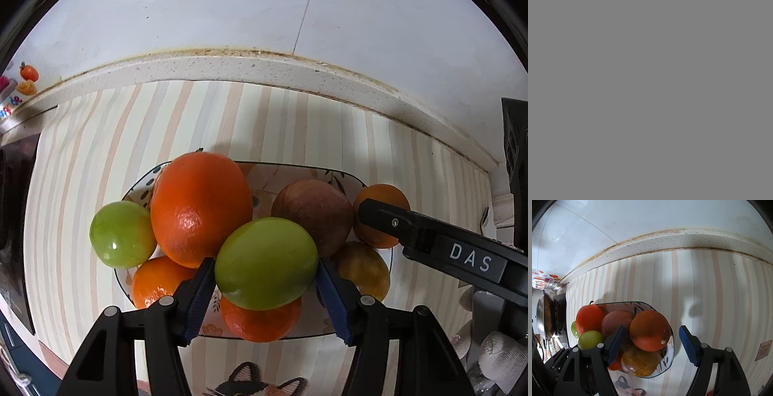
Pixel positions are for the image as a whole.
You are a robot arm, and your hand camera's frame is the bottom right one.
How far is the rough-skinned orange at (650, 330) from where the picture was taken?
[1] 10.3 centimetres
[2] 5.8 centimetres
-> [1]
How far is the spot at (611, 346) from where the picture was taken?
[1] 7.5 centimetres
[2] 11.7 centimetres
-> [1]
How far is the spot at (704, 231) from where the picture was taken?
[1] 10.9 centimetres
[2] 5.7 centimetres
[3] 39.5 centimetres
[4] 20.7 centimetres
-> [1]
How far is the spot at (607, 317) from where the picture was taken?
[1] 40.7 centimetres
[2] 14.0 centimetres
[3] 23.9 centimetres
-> [2]
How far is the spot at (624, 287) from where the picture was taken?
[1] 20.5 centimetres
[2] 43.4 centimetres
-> [1]
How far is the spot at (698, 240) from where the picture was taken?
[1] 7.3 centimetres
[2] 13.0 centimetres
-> [2]
